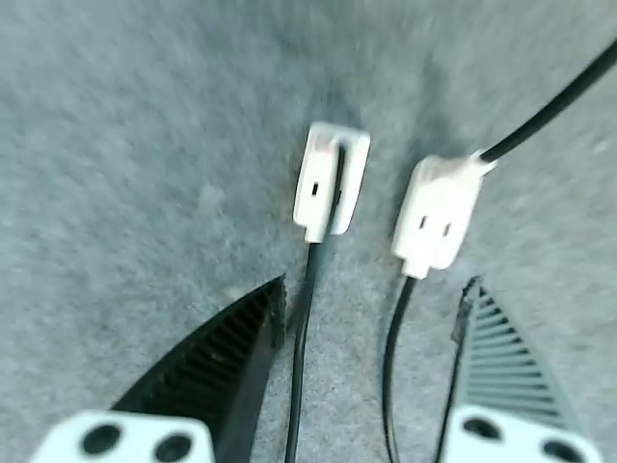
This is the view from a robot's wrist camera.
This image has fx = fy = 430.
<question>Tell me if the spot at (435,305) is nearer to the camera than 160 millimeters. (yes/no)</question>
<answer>no</answer>
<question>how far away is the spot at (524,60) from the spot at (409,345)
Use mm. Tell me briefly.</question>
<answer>Looks like 142 millimeters.</answer>
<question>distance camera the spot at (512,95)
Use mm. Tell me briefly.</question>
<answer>About 193 millimeters.</answer>
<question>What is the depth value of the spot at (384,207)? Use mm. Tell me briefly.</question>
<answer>210 millimeters or so.</answer>
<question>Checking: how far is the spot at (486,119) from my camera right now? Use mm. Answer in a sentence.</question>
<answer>The camera is 195 millimeters from the spot at (486,119).</answer>
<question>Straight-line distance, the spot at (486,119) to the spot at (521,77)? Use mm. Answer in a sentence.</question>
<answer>It comes to 22 millimeters.</answer>
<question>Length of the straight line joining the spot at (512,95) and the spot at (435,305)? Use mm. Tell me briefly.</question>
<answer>Straight line: 103 millimeters.</answer>
